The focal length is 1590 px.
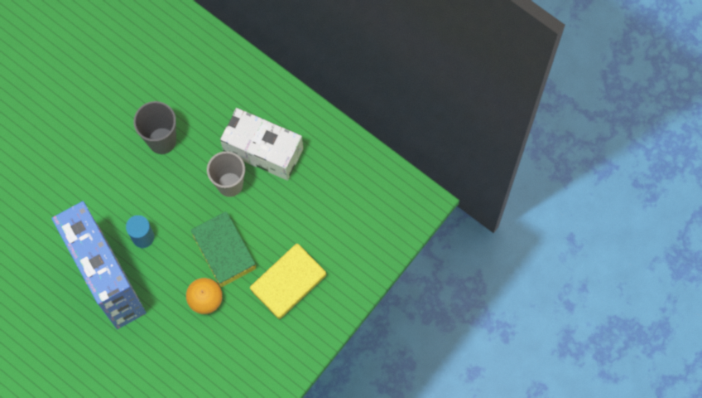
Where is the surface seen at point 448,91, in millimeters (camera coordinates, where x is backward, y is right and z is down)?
(-3050, 187, -206)

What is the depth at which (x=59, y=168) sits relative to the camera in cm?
285.7

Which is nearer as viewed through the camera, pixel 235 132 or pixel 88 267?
pixel 88 267

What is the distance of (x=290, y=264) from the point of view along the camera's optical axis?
2777 mm

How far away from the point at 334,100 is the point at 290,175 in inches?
32.11

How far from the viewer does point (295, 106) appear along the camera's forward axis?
2888 millimetres

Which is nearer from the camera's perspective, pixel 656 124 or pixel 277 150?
pixel 277 150

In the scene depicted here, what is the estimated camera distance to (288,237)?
111.03 inches

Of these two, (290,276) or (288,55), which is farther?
(288,55)

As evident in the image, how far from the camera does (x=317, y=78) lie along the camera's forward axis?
358.2 centimetres

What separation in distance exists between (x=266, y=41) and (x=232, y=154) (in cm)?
89.9

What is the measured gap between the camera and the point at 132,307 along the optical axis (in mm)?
2698

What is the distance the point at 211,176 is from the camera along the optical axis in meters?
2.777

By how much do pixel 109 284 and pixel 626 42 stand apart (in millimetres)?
1670

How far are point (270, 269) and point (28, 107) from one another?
1.784 feet

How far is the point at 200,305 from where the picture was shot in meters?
2.736

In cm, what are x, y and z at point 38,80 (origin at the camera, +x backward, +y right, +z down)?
(-290.4, -57.1, -21.7)

